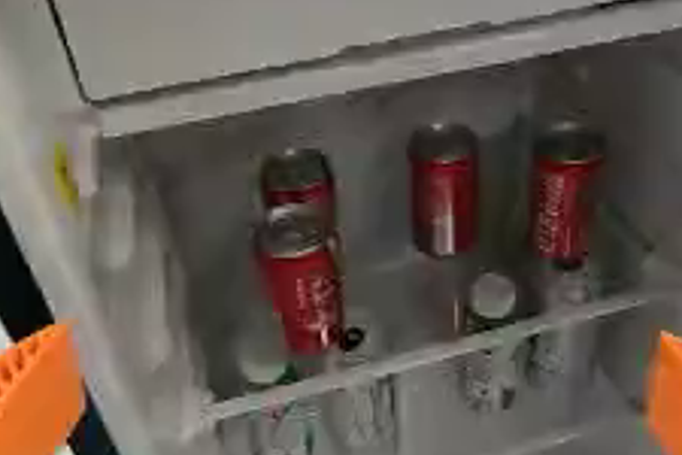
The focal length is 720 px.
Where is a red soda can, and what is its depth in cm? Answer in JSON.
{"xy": [295, 238], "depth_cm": 49.6}
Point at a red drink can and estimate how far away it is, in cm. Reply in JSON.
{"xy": [295, 177], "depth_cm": 54.7}
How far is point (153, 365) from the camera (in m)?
0.44
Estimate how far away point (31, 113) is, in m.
0.28
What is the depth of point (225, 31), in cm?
34.0
